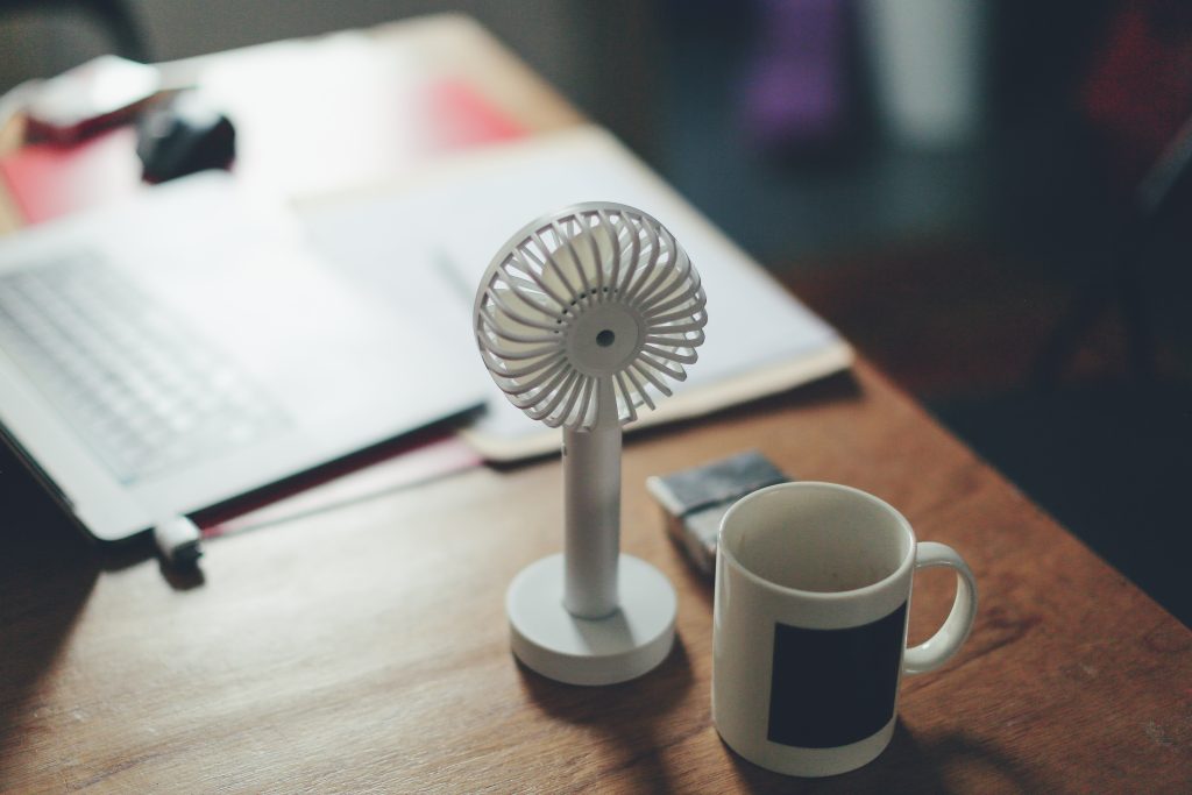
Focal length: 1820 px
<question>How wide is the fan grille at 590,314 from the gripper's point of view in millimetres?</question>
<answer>93</answer>
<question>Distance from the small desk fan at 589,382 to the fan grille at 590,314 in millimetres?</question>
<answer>32</answer>
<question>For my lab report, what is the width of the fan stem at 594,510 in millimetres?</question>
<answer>24</answer>
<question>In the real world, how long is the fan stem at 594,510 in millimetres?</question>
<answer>105</answer>
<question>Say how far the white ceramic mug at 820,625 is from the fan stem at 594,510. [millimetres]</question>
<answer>125</answer>
